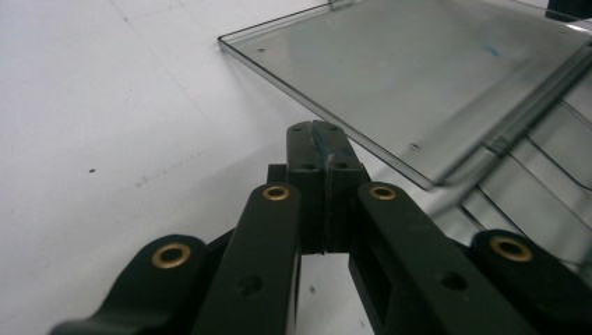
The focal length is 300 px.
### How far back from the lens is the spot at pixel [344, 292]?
Maybe 11.2 centimetres.

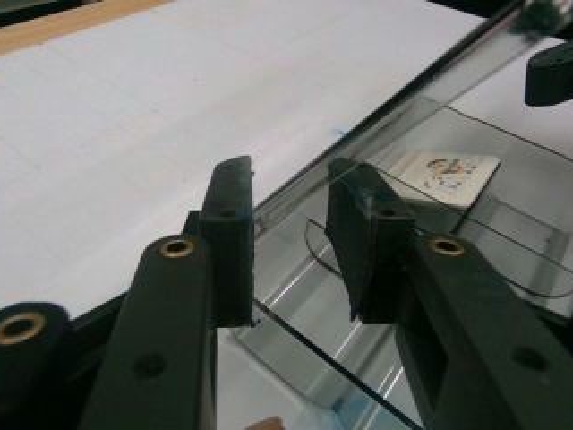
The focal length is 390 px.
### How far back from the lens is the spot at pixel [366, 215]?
Maybe 7.9 centimetres.

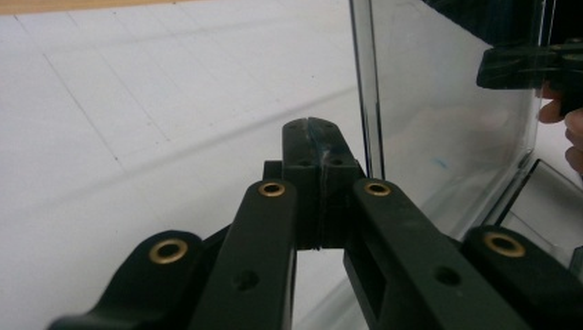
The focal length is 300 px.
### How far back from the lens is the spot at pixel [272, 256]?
Maybe 5.7 centimetres.

